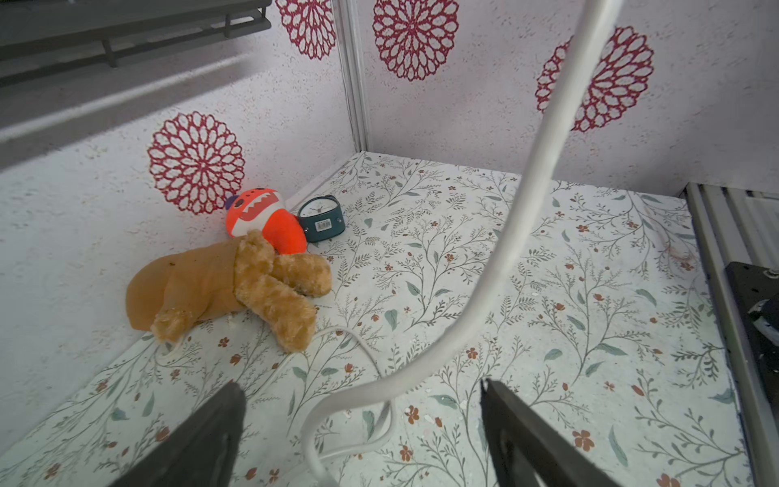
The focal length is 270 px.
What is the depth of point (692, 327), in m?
0.335
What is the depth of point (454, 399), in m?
0.314
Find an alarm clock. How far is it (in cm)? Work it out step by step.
Position in the image: (320, 215)
Edges: (300, 224), (342, 212)
Size in pixels = sqrt((342 - 300)^2 + (224 - 212)^2) = 44 px
Real size: about 8.4 cm
Distance from the camera = focal length * real size / size in pixels = 270 * 8.4 / 44 = 51.5 cm
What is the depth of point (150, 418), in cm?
35.3
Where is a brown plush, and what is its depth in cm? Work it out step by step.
Position in the image: (198, 285)
Edges: (132, 280), (323, 295)
Size in pixels = sqrt((323 - 132)^2 + (295 - 280)^2) = 192 px
Real size: about 28.2 cm
Distance from the camera = focal length * real size / size in pixels = 270 * 28.2 / 192 = 39.7 cm
